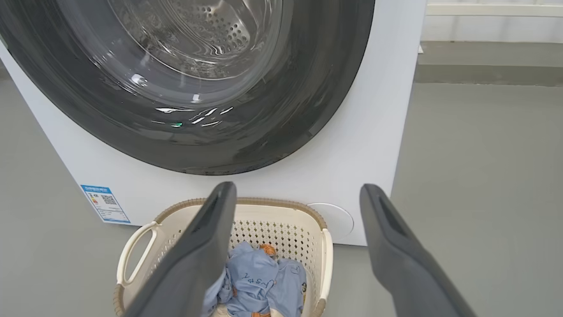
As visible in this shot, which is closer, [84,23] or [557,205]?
[84,23]

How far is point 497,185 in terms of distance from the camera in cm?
68.0

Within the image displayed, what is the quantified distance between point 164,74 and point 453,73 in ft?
3.198

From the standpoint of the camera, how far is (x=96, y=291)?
565 mm

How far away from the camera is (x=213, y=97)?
17.23 inches

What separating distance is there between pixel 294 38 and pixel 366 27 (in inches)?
3.27

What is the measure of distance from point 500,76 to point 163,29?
1.081 m

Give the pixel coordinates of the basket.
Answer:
(136, 250)

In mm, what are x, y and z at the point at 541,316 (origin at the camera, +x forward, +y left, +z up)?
(464, -391, -238)

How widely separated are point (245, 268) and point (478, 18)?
4.053 feet

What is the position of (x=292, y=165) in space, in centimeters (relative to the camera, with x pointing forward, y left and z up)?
(47.6, -1.8, -1.1)

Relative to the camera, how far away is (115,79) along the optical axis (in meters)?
0.435

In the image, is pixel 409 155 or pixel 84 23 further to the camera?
pixel 409 155

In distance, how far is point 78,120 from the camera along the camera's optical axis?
45.2cm

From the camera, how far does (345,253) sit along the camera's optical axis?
1.910 feet

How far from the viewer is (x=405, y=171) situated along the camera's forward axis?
73.8cm

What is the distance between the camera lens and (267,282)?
467 millimetres

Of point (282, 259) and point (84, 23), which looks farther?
point (282, 259)
